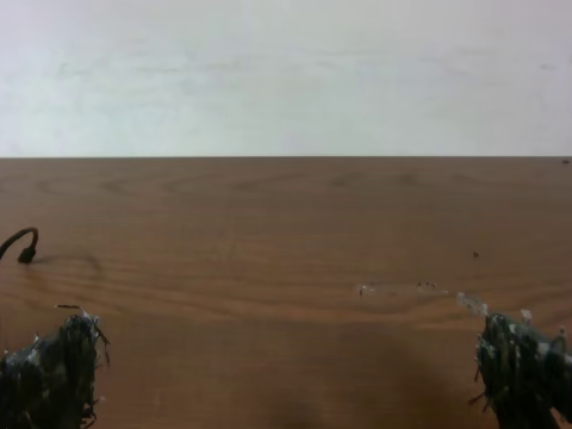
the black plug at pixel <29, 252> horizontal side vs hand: left
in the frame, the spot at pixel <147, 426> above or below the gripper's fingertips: below
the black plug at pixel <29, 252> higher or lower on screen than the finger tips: higher
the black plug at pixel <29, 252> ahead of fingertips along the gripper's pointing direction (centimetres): 28.8
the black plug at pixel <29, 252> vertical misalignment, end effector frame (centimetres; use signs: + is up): -14.1
